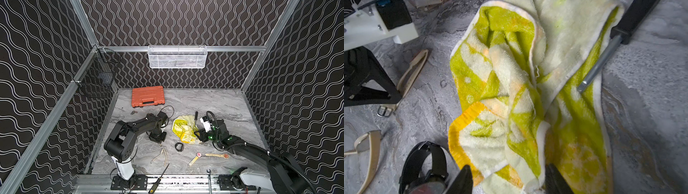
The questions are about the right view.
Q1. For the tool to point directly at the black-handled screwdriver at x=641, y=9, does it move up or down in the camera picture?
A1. up

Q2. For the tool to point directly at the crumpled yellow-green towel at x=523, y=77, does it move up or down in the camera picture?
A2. up

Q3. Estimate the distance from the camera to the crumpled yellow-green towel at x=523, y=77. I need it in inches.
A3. 6.6

